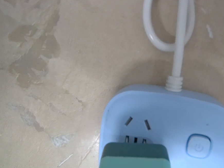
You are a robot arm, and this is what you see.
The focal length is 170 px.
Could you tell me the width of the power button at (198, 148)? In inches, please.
The width of the power button at (198, 148) is 0.6 in.
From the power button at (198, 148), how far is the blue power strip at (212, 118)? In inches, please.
Going straight from the power button at (198, 148) to the blue power strip at (212, 118) covers 0.9 in.
